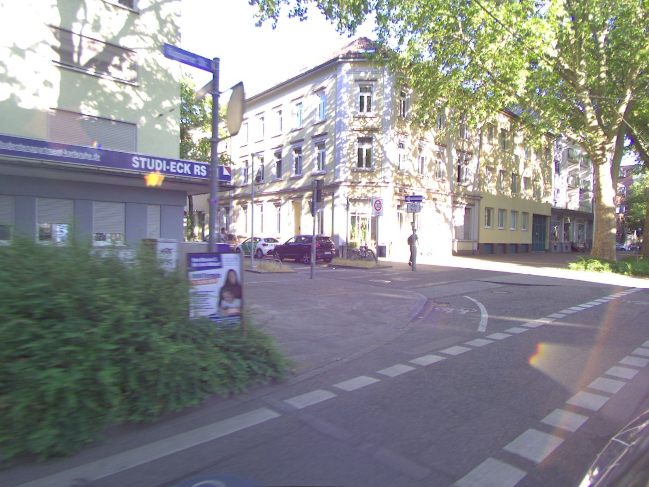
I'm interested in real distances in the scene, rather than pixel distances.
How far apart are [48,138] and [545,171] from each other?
4500 cm

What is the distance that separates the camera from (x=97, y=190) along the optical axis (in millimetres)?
14320

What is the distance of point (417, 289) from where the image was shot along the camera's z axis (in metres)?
12.7

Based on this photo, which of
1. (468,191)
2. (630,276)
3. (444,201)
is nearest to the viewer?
(630,276)

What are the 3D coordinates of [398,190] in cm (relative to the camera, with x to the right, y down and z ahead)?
(489, -335, 2700)

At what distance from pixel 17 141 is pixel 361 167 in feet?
62.2

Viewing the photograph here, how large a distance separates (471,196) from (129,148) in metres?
26.7

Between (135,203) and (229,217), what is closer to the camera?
(135,203)

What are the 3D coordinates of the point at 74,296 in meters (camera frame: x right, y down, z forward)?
(-2.20, 0.45, 3.42)

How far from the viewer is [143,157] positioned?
46.4ft

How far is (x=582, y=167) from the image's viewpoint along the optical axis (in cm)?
5106

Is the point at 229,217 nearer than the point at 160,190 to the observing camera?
No

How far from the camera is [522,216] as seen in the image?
4009 cm

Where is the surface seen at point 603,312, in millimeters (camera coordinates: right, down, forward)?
(5917, 1412, 8954)

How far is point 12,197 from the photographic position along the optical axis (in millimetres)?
12743

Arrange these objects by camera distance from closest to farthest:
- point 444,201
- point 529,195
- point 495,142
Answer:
point 444,201, point 495,142, point 529,195

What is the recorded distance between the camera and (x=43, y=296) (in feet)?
10.8

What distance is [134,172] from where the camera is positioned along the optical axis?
50.8 ft

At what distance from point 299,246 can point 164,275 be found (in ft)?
58.9

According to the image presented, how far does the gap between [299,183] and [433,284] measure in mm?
17617

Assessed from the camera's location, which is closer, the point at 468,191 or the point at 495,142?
the point at 468,191

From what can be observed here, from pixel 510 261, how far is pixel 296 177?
15264 mm

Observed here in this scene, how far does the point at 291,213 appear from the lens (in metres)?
30.2
